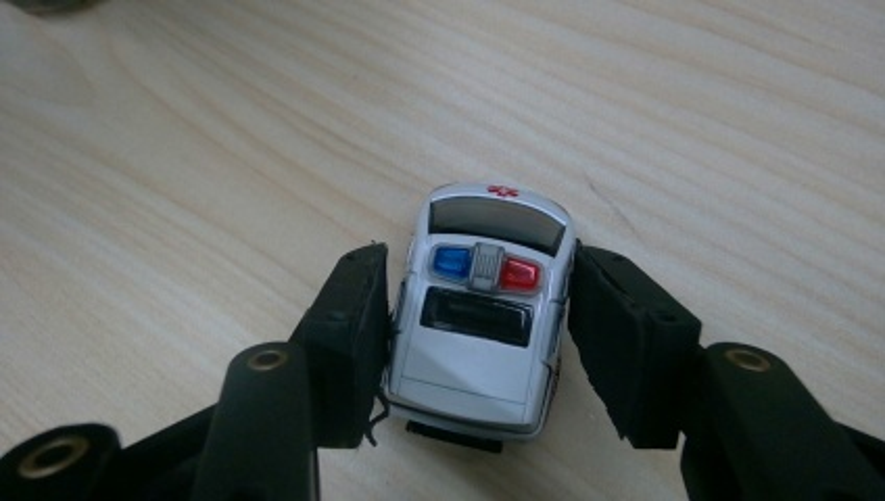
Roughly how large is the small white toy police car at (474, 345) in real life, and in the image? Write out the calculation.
Actual size ≈ 5.1 cm
Edge pixels: (461, 435), (498, 186)
Size in pixels = √((498 − 461)² + (435 − 186)²) = 252 px
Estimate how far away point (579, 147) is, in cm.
13.6
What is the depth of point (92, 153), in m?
0.15
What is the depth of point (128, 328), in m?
0.13
